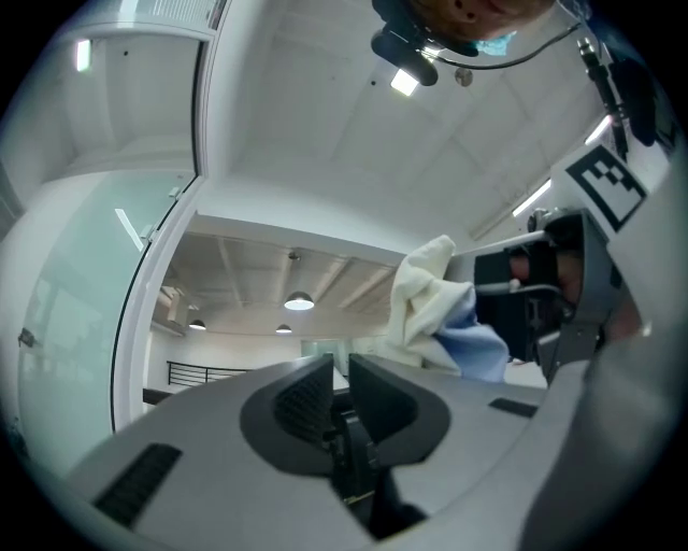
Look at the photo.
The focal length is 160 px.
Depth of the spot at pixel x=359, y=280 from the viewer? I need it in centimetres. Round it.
504 cm
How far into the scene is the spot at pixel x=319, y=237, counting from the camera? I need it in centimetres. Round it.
133 cm
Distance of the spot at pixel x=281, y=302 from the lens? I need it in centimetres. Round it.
549 cm
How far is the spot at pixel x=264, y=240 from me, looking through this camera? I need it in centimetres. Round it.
124 cm
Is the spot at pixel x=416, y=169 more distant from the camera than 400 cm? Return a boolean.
False
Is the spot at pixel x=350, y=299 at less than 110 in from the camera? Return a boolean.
False
